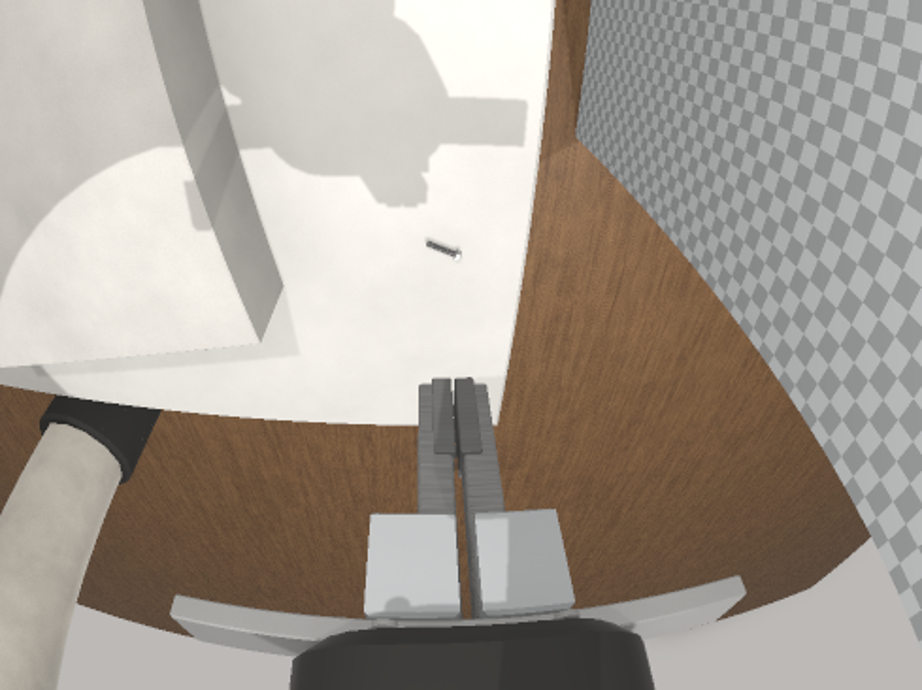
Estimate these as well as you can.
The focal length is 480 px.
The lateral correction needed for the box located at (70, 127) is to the left.
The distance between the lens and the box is 14.2 cm.
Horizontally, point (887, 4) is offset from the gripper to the right.
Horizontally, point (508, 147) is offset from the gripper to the right.
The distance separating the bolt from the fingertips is 8.8 cm.
